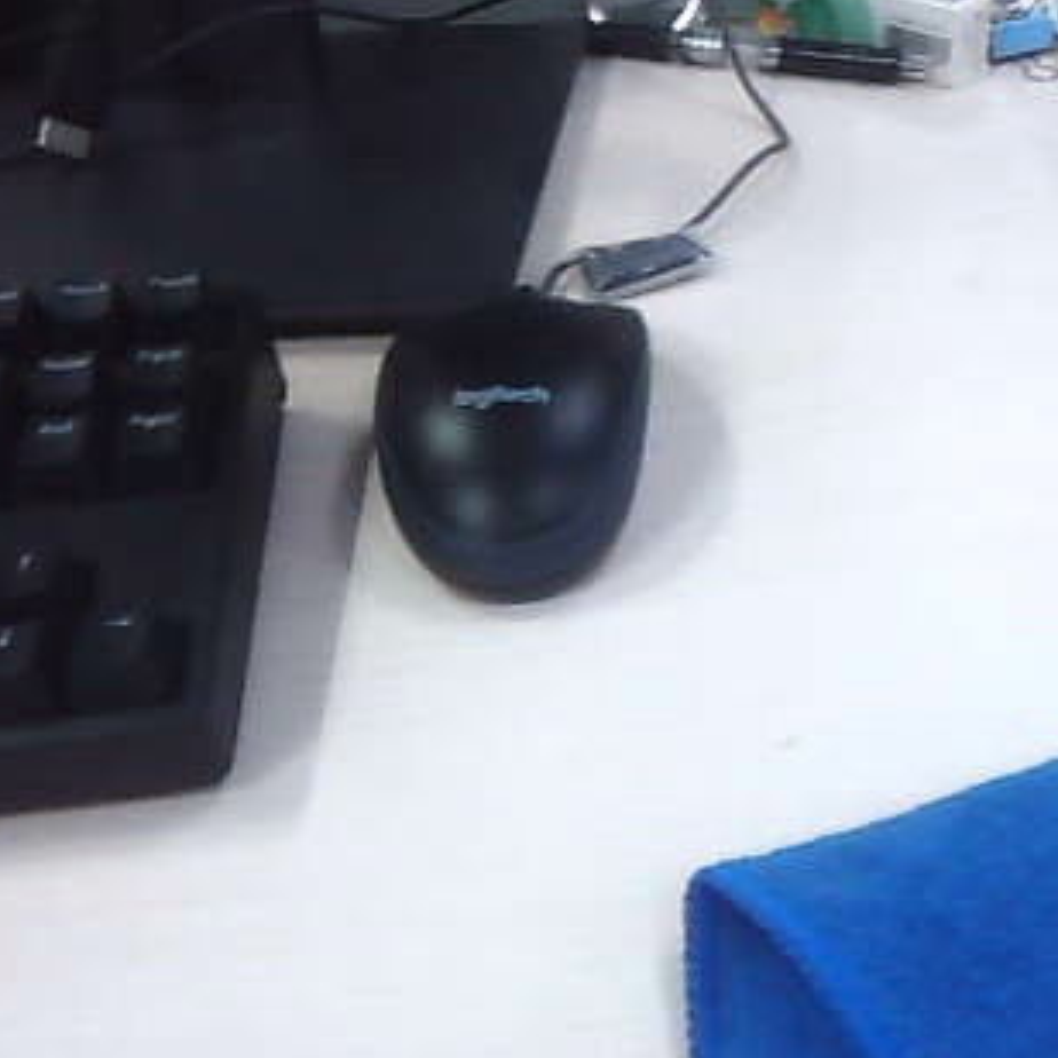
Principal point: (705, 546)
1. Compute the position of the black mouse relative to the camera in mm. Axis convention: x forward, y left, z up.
(331, 41, 31)
